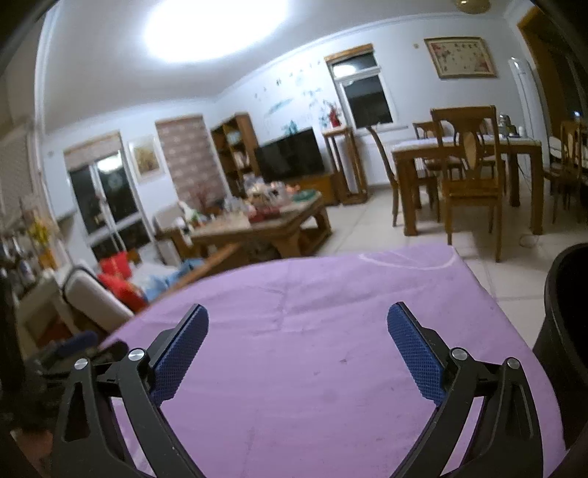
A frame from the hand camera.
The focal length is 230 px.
[INFO] camera depth of the point at (204, 271) (millimetres): 886
[INFO] lens-to-point at (318, 350) distance (millimetres): 179
[INFO] the point at (487, 252) camera range (millimetres): 1176
[INFO] distant one of the point at (268, 78), the point at (174, 240): point at (268, 78)
[INFO] range to the point at (118, 134) (millimetres): 2432
